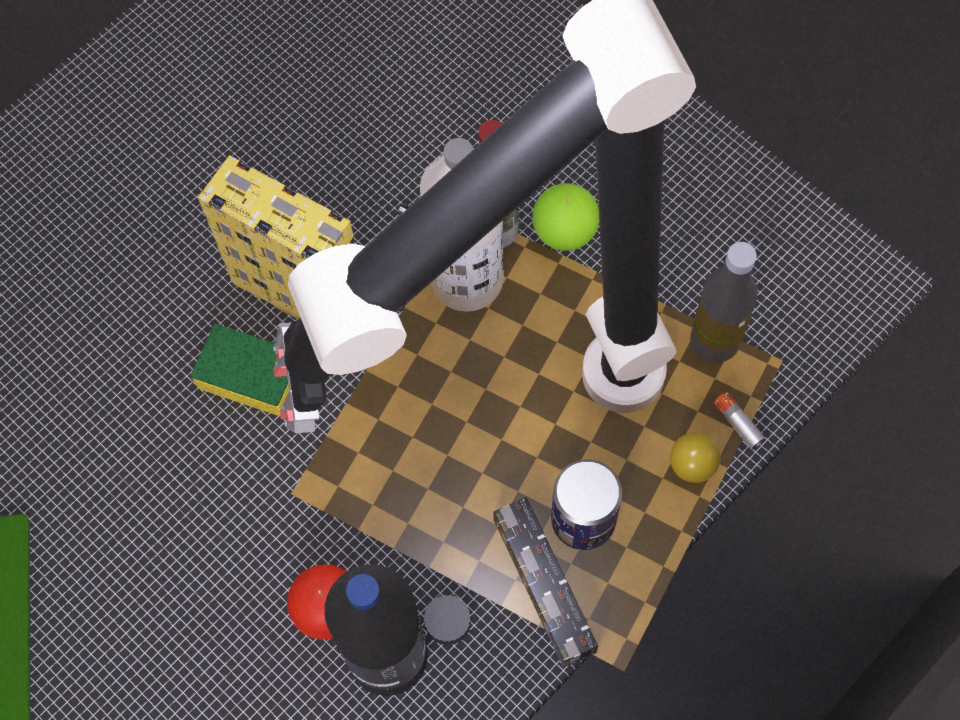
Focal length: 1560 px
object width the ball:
0.05 meters
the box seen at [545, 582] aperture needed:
0.04 meters
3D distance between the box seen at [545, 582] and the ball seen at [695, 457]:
0.22 meters
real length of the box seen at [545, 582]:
0.19 meters
